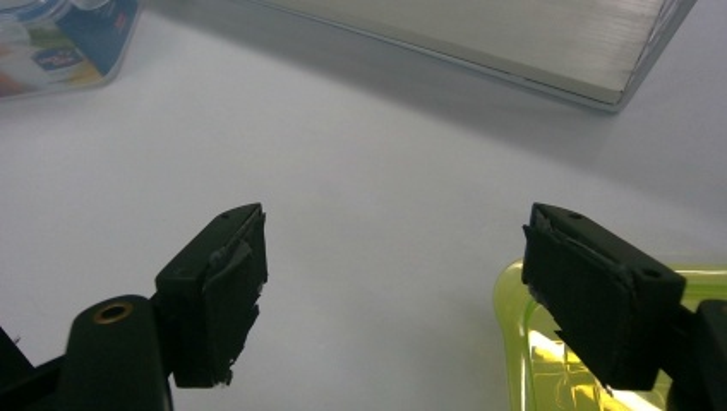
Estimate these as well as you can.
how far away is the point at 316,245 from the point at 503,154
In millimetres, please.
116
how far away is the point at 19,83 from the point at 647,112
In millimetres, please.
446
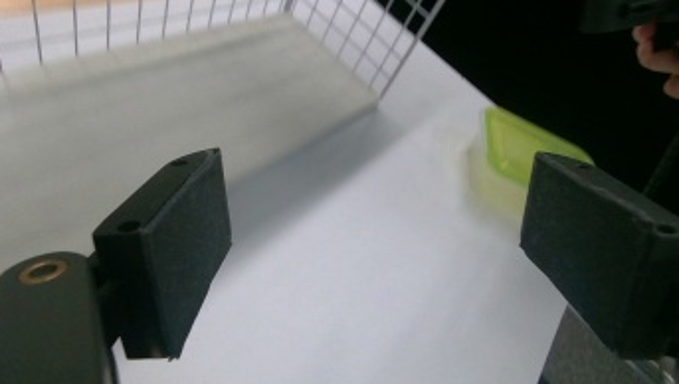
how far away is the point at 317,175 from the point at 339,56
In millimetres, please.
171
how far away is the point at 398,381 from the point at 145,258
In millimetres, please.
263
